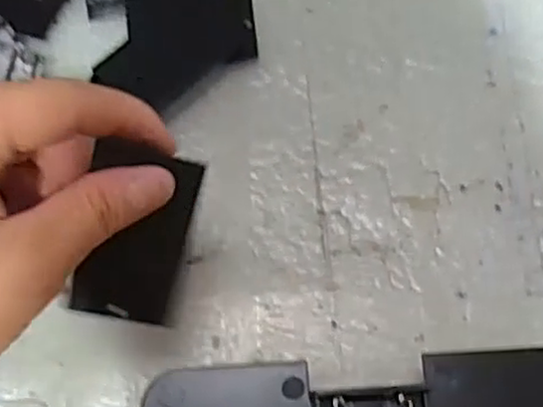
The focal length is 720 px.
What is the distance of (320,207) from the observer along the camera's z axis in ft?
0.966

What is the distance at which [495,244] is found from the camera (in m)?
0.291

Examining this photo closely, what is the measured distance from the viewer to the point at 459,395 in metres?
0.252

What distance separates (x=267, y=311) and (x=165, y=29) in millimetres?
132

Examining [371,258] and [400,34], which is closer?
[371,258]

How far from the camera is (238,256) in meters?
0.287

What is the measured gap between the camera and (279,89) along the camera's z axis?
0.312m

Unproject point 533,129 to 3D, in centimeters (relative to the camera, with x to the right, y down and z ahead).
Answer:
(10.8, -3.0, 30.9)

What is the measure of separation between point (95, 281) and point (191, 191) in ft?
0.141

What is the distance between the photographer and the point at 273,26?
1.051ft

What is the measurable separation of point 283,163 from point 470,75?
0.090 meters

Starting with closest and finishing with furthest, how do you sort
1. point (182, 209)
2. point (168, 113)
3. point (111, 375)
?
point (182, 209)
point (111, 375)
point (168, 113)

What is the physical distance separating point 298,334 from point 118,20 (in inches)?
6.28

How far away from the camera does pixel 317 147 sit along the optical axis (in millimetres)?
303

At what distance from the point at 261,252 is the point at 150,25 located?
112mm

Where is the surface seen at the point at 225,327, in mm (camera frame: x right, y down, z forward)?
(-18, 49, 277)

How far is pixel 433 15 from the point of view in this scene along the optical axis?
1.070 ft

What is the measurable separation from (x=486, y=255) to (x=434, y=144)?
0.050 metres

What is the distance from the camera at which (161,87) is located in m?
0.307

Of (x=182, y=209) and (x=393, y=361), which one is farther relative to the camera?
(x=393, y=361)

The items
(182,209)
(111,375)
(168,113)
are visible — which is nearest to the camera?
(182,209)

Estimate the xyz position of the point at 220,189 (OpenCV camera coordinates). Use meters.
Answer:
(-0.021, -0.006, 0.295)

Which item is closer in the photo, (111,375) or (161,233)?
(161,233)
